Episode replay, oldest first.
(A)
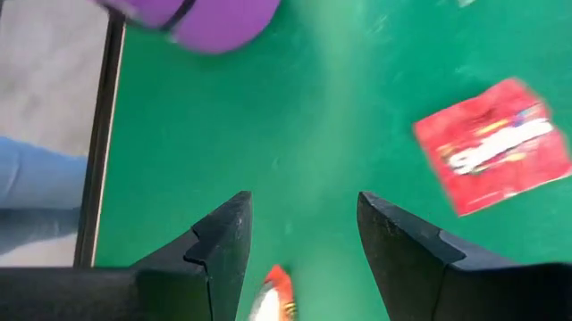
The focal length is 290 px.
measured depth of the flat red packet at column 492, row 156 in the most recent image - 0.20 metres
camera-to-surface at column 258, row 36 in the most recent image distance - 0.26 metres
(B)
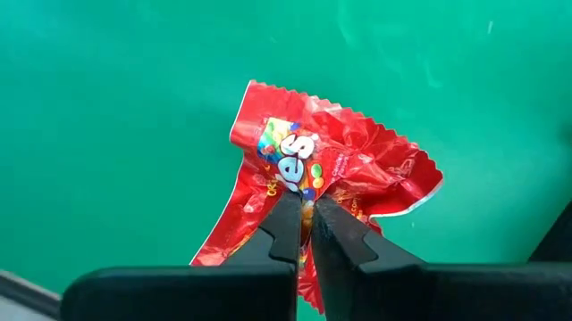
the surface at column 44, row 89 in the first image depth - 1.46 metres
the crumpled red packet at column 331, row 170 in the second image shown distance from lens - 0.10 metres
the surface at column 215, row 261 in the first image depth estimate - 0.07 metres
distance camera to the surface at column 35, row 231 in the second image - 0.22 metres
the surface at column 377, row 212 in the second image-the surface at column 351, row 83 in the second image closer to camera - the surface at column 377, row 212 in the second image
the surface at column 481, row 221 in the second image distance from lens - 0.19 metres
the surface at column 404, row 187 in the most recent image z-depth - 0.11 metres
